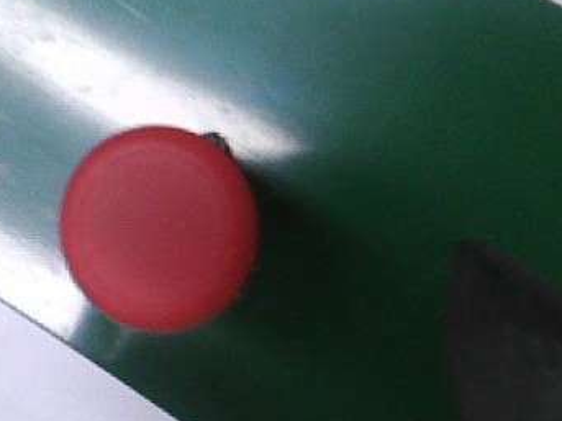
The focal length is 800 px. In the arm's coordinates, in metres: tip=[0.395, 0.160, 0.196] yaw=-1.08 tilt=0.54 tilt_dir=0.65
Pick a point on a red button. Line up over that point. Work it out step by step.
Red button: at (159, 226)
Where the gripper would land: (200, 302)
Error right in the picture ≈ -0.007 m
Error up in the picture ≈ 0.013 m
Picture right, in the arm's axes = (cos(yaw), sin(yaw)) = (cos(-1.08), sin(-1.08)) = (0.471, -0.882)
Picture up, in the arm's axes = (-sin(yaw), cos(yaw)) = (0.882, 0.471)
Move = error right * picture right + error up * picture up = -0.007 * (0.471, -0.882) + 0.013 * (0.882, 0.471) = (0.008, 0.012) m
Goal = tip + move = (0.395, 0.160) + (0.008, 0.012) = (0.403, 0.172) m
Length of the move = sqrt(0.008^2 + 0.012^2) = 0.014 m
Lined up before the move (within 0.02 m)? 0.014 < 0.02, so yes
